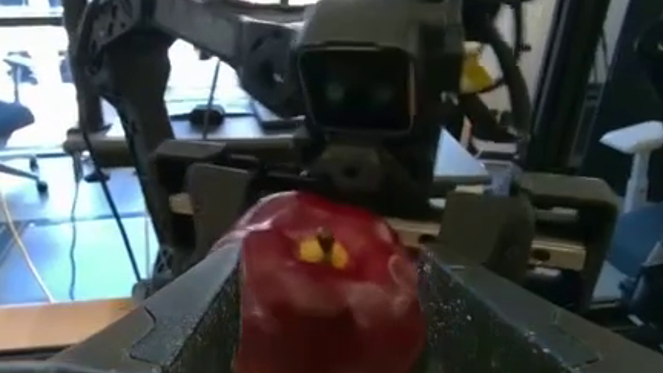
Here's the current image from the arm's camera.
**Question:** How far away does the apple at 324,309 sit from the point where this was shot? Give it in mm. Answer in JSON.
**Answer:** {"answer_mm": 135}

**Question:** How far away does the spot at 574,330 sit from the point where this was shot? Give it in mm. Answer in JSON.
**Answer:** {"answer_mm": 71}

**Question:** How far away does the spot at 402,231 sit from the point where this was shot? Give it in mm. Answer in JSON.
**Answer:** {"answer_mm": 199}

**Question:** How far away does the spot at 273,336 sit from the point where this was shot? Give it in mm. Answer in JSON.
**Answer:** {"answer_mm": 132}

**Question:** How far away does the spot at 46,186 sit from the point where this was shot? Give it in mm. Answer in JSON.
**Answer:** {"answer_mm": 2802}

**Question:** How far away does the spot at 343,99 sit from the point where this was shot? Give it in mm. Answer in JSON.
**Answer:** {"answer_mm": 197}

